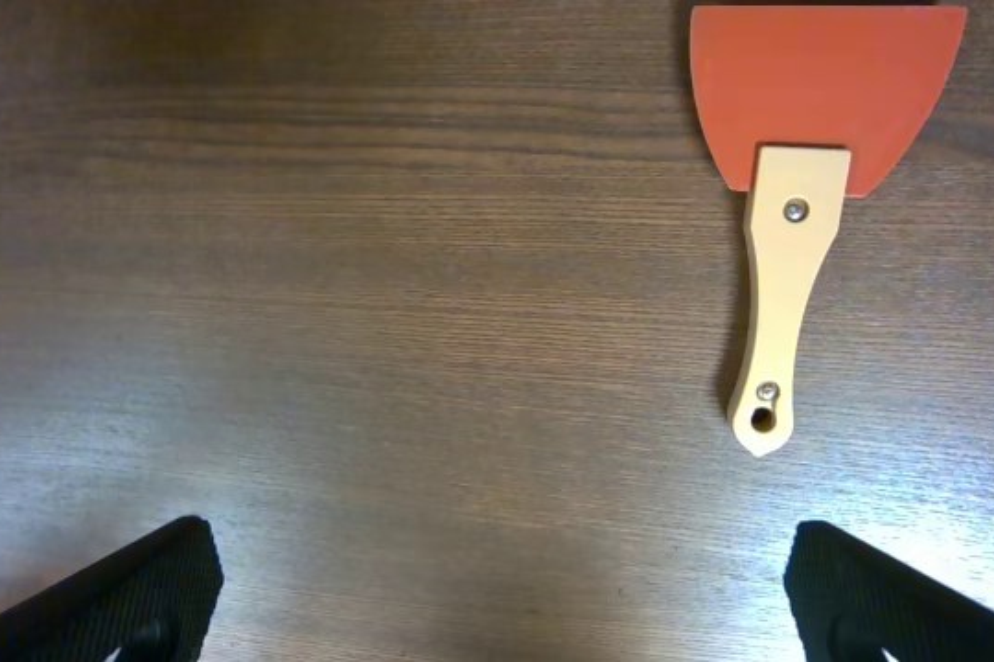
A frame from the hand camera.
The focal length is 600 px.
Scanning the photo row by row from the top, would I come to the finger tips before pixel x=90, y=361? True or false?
false
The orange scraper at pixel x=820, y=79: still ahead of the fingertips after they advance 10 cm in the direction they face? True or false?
true
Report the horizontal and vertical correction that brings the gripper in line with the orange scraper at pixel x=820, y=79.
right: 12.6 cm, then up: 6.4 cm
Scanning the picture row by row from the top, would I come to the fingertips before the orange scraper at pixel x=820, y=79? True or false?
false
